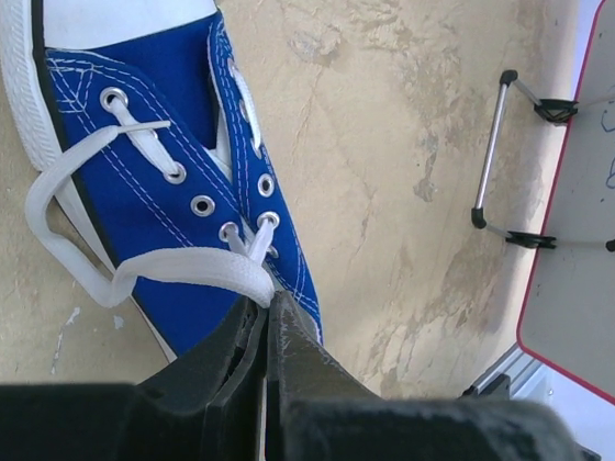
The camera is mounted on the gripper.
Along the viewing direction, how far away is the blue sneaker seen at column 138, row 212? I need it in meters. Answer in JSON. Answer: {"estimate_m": 0.184}
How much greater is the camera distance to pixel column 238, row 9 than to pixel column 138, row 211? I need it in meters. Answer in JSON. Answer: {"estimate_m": 0.055}
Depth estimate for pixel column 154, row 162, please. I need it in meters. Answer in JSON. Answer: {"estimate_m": 0.178}
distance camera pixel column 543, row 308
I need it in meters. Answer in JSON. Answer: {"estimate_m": 0.525}
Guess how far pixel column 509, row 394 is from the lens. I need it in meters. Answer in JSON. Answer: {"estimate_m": 0.598}
